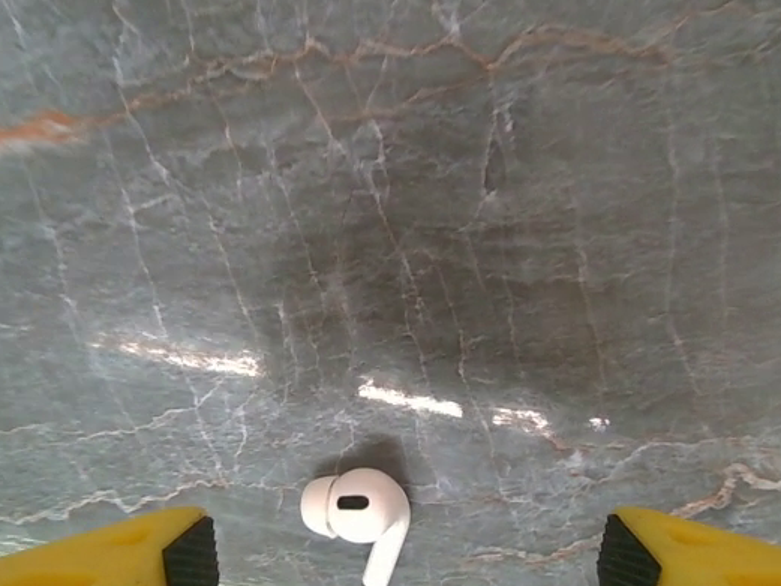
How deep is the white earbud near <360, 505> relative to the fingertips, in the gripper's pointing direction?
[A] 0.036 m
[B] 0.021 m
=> B
